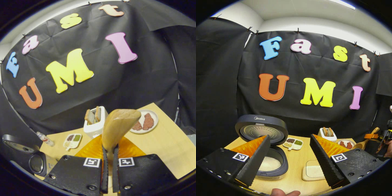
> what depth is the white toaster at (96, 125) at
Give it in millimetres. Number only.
417
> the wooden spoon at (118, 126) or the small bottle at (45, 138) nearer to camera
wooden spoon
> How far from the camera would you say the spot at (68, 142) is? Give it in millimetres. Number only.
577
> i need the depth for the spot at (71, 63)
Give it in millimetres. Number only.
655
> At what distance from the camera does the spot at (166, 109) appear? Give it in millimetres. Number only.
738
